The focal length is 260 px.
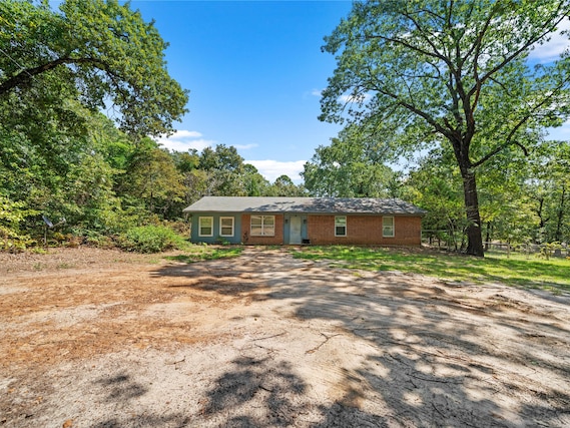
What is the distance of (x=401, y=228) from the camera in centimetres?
1777

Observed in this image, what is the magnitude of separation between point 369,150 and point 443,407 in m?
18.5

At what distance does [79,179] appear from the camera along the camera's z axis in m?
14.2

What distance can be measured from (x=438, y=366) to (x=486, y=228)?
2659 cm

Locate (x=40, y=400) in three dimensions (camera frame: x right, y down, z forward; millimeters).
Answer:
(-2032, 1551, 2179)

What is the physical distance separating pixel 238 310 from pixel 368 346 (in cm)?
224

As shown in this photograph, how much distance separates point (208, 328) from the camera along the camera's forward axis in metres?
3.75

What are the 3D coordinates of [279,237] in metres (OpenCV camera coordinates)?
(-0.33, 1.59, 18.03)

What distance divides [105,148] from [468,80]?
27.0 m

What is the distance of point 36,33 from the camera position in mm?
7908

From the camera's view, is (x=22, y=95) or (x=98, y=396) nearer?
(x=98, y=396)

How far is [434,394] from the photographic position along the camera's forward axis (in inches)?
93.1

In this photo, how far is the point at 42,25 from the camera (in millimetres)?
7795

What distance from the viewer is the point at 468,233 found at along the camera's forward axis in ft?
49.2

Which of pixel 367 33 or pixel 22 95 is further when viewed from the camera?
pixel 367 33

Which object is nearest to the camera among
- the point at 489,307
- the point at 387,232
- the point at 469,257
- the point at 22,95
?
the point at 489,307

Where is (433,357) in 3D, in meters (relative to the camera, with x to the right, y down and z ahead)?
(1.71, 1.65, 3.02)

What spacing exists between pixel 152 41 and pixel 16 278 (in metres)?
8.32

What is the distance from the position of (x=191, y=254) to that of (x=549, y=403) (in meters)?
12.0

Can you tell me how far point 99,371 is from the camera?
260 cm

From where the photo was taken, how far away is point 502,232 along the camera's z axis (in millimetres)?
22863

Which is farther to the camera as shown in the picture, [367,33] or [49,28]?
[367,33]

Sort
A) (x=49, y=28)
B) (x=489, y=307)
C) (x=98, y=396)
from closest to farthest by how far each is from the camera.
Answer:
(x=98, y=396) → (x=489, y=307) → (x=49, y=28)
